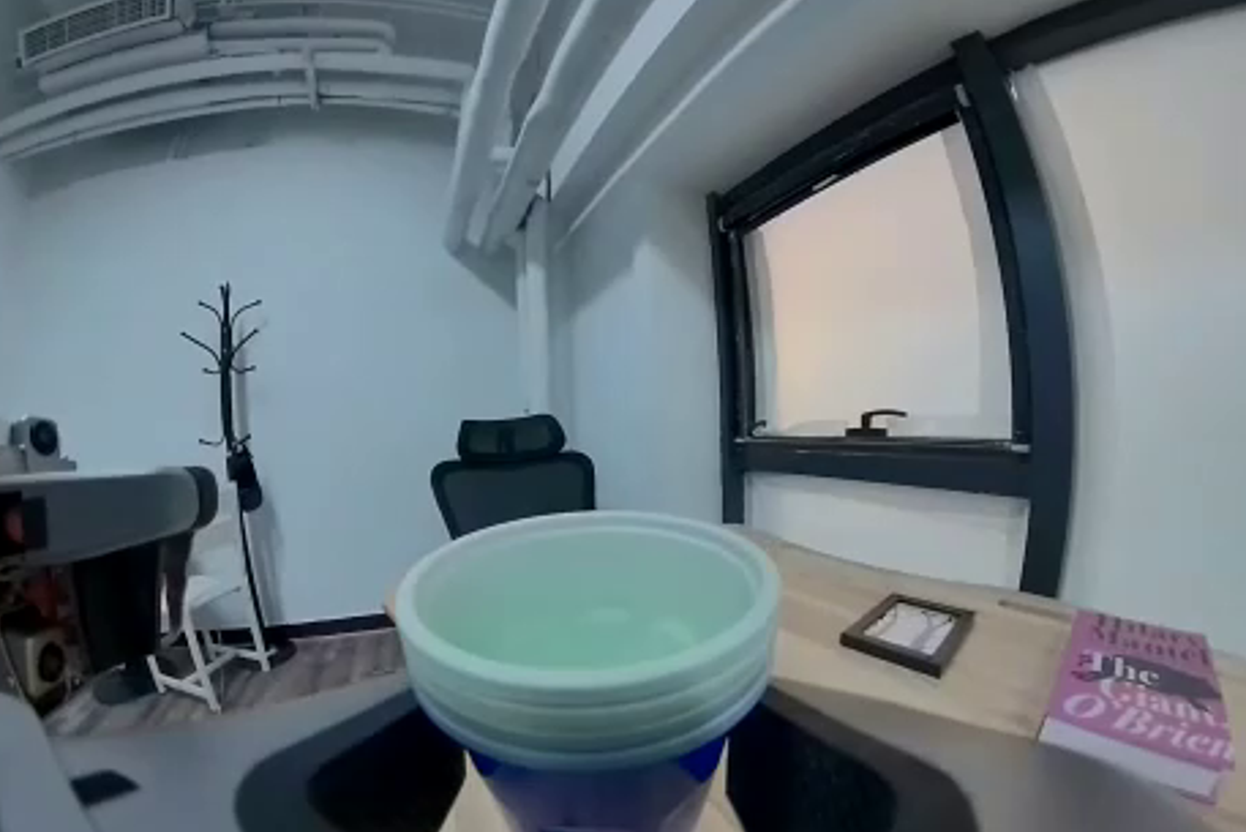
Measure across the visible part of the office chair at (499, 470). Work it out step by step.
Real size ≈ 47.9 cm
Endpoints: (431, 486), (583, 452)
Size in pixels = sqrt((583 - 431)^2 + (486 - 452)^2) = 156 px
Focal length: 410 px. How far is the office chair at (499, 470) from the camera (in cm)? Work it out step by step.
Depth = focal length * real size / size in pixels = 410 * 47.9 / 156 = 125.9 cm
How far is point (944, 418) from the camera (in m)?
0.720
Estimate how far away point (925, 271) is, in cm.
69.4
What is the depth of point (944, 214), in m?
0.618
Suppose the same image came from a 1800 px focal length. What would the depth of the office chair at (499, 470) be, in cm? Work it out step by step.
Depth = focal length * real size / size in pixels = 1800 * 47.9 / 156 = 552.7 cm
